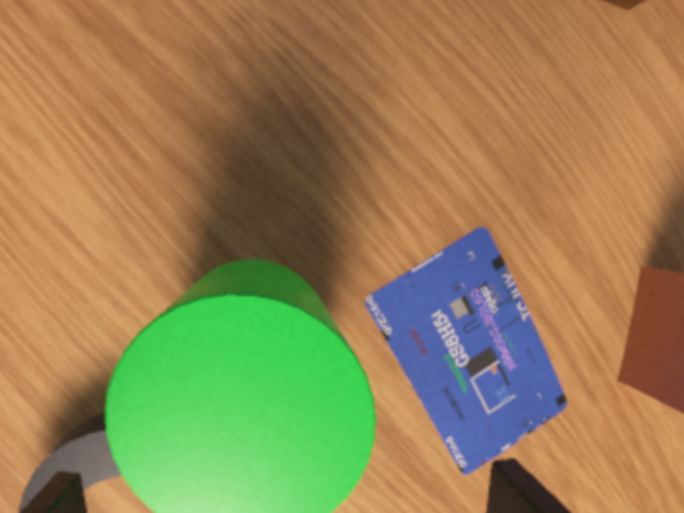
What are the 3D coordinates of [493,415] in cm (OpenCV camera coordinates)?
(6.1, 6.2, 19.8)

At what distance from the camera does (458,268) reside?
0.192 m

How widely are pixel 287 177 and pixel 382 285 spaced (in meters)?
0.051

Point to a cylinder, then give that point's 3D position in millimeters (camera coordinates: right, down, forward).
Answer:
(242, 407), at (-19, 29, 97)

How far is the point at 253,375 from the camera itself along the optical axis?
97 mm

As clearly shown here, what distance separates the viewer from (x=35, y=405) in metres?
0.174

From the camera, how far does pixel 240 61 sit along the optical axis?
17.7 centimetres

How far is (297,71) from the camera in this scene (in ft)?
0.591

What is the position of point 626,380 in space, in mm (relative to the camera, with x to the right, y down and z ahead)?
(123, 50, 200)

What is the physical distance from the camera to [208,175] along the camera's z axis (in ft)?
0.585

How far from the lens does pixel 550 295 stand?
199mm

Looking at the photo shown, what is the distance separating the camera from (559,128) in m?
0.195

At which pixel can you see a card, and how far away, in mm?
(470, 350), 195 mm

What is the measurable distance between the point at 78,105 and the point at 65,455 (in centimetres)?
12.4
